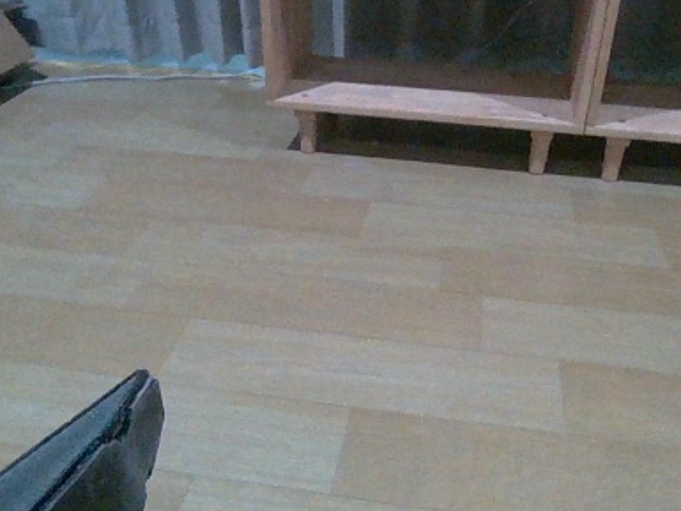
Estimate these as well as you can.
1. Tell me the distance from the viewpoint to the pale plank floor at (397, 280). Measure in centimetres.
Around 103.7 centimetres
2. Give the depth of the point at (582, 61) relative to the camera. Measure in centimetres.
Around 129.8 centimetres
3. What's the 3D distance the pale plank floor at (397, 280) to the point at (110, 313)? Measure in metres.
Around 0.403 metres
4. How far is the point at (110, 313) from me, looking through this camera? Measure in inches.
Around 38.5 inches
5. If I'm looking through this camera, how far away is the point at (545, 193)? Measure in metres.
Around 1.264 metres
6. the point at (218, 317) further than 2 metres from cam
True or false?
False
